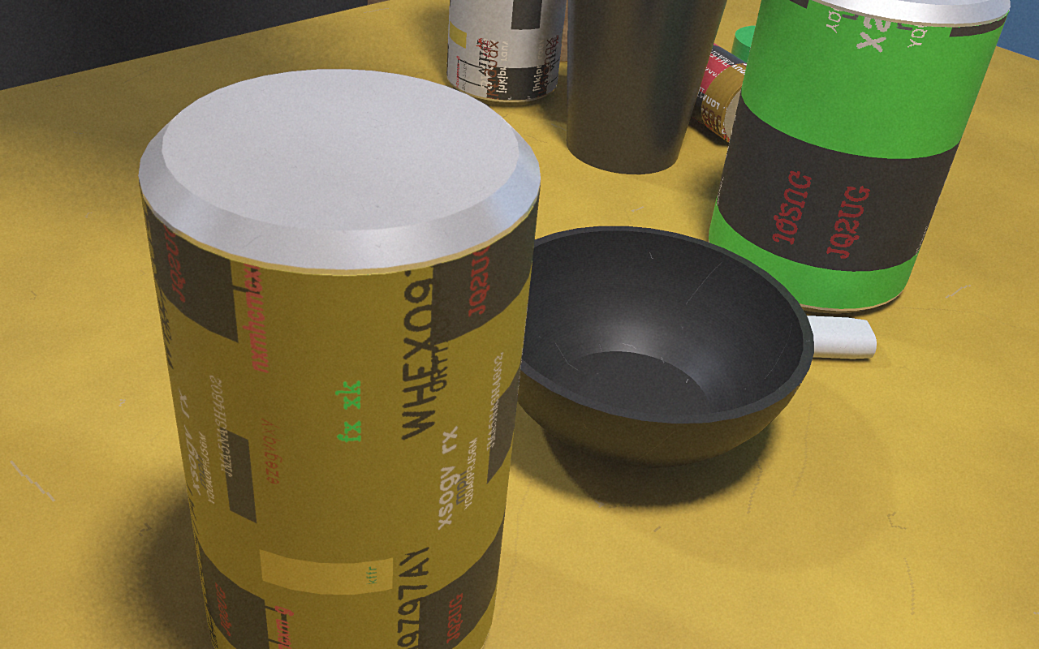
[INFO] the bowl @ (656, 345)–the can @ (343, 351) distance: 18.3 centimetres.
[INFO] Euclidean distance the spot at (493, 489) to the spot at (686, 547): 8.8 centimetres.
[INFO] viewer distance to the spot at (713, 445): 25.9 centimetres.
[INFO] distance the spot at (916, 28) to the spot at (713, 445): 13.7 centimetres.
